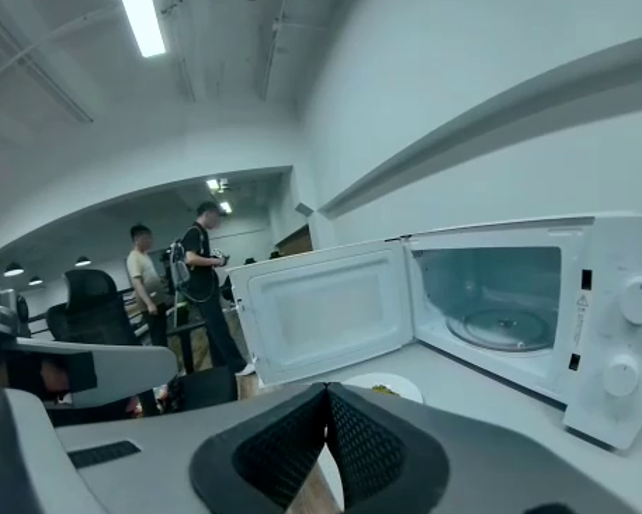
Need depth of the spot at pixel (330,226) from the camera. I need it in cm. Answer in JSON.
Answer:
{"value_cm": 273}
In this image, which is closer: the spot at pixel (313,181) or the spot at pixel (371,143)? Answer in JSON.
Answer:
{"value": "spot at pixel (371,143)"}
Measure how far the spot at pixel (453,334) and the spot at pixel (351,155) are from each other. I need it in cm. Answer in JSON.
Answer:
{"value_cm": 165}
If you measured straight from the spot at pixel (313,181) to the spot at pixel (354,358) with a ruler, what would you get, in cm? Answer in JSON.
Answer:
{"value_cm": 253}
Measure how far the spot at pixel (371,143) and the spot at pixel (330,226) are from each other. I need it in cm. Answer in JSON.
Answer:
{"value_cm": 141}
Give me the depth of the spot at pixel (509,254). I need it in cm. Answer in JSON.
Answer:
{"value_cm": 43}
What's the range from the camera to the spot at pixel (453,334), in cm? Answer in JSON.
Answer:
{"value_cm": 36}
